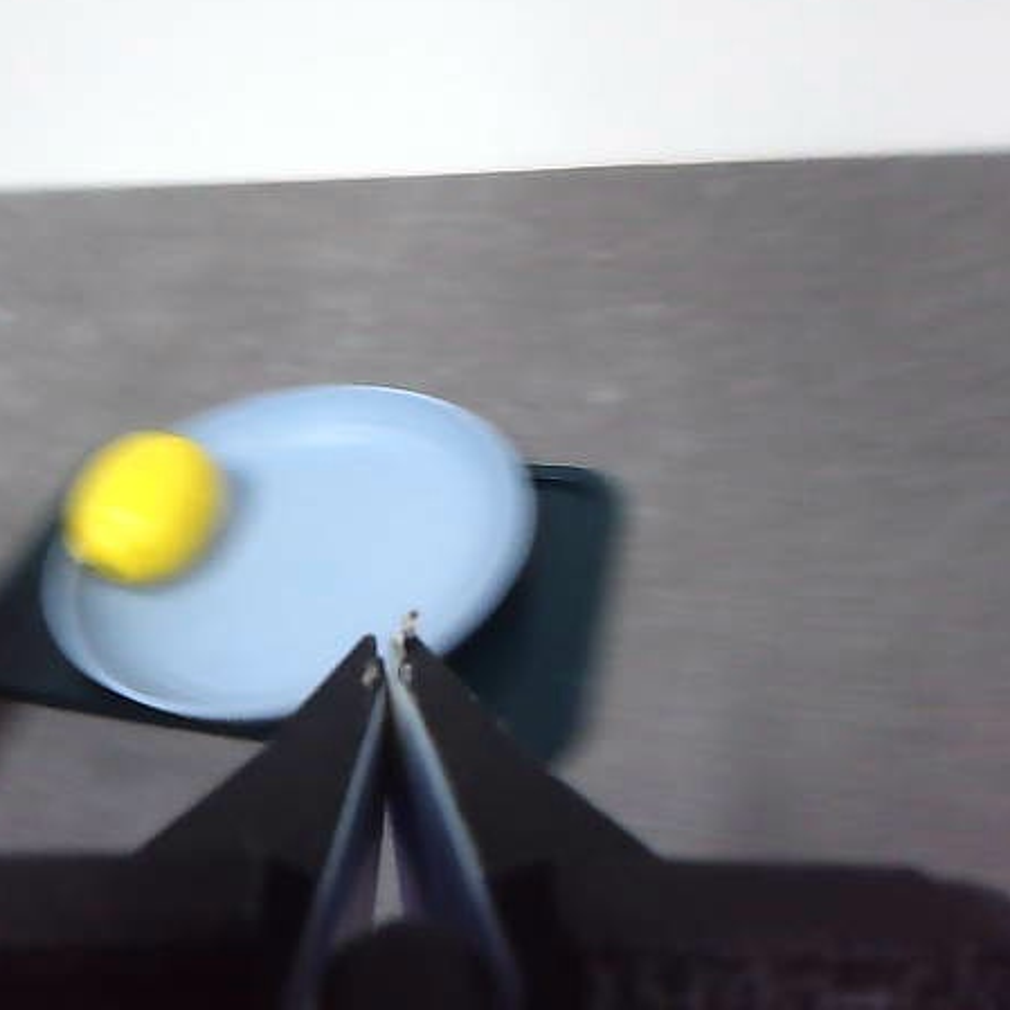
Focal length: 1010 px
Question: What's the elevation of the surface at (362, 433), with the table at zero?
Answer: 19 mm

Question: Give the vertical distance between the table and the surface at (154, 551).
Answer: 39 mm

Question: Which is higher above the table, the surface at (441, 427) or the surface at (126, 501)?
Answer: The surface at (126, 501)

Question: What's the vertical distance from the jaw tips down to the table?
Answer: 217 mm

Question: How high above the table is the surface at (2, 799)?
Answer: 0 mm

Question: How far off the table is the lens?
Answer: 318 mm

